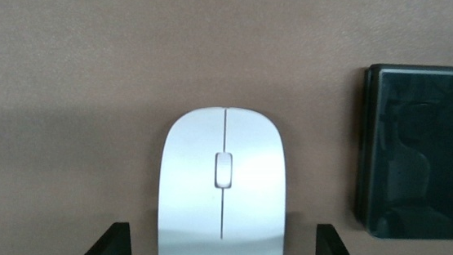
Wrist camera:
Looking at the gripper, is the phone at <431, 152> off to its left or its right?
1. right
2. left
Answer:
1. right
In 3D, how far are the fingertips from the glossy white mouse at <222, 206>?
1. 4.1 cm
2. 6.5 cm
Answer:
1. 4.1 cm
Teleop check: in the wrist view, should I jog up or down to line up with the phone at <431, 152>, and how far?
1. 5.0 cm down
2. 5.0 cm up
Answer:
2. 5.0 cm up
